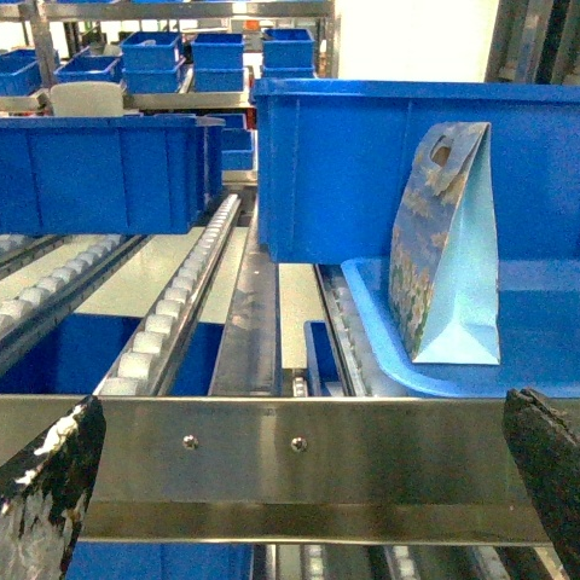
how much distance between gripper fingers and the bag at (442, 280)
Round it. 9 in
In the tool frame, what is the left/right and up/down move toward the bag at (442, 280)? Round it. right by 4 in / down by 3 in
